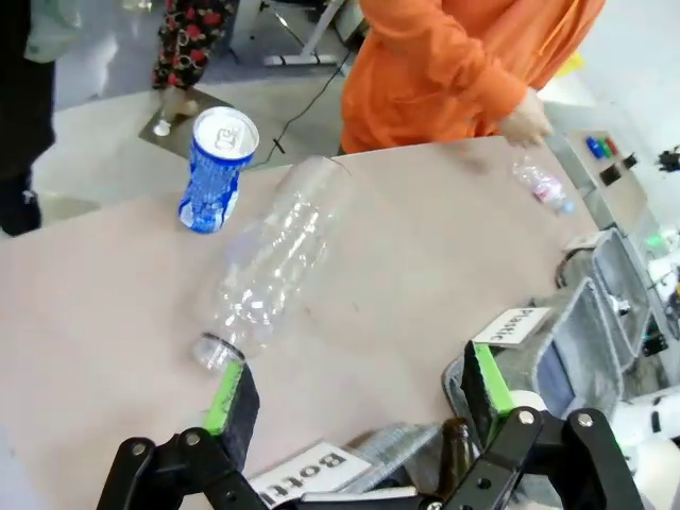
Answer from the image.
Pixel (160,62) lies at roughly 46.7 inches from the camera.
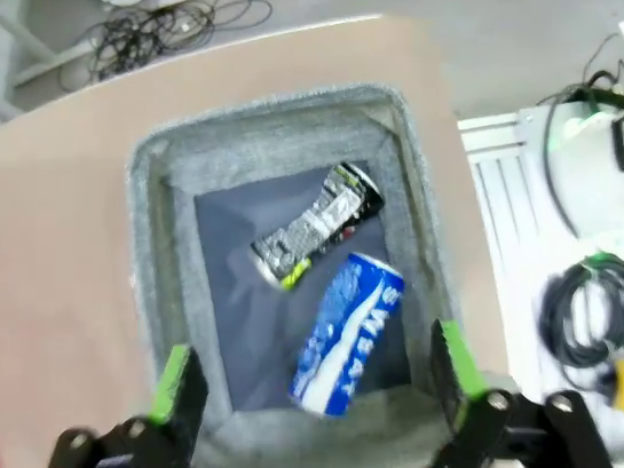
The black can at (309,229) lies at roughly 12.7 inches from the camera.
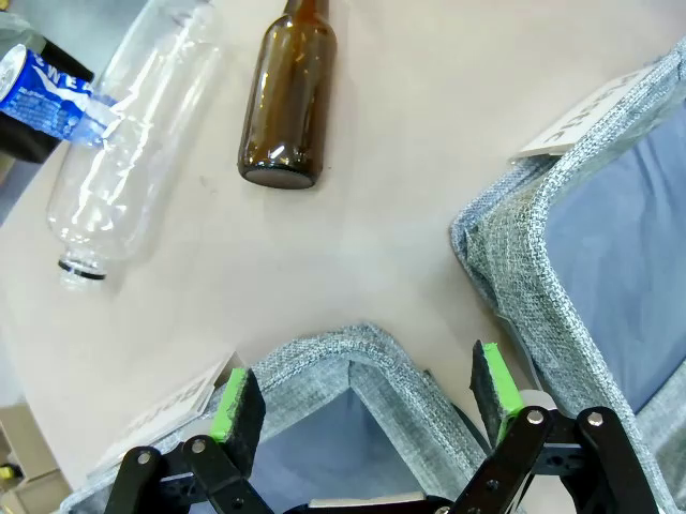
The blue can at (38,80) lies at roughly 7.9 inches from the camera.
